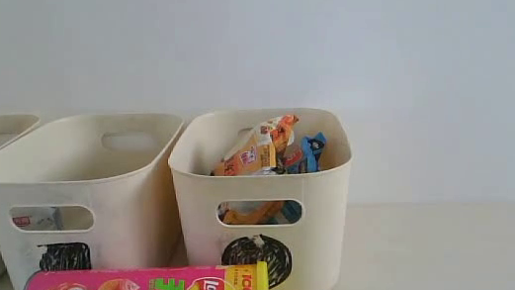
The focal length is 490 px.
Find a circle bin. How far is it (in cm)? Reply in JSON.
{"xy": [300, 251], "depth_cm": 45.9}
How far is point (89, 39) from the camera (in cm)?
61.7
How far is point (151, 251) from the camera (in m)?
0.499
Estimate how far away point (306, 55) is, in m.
0.604
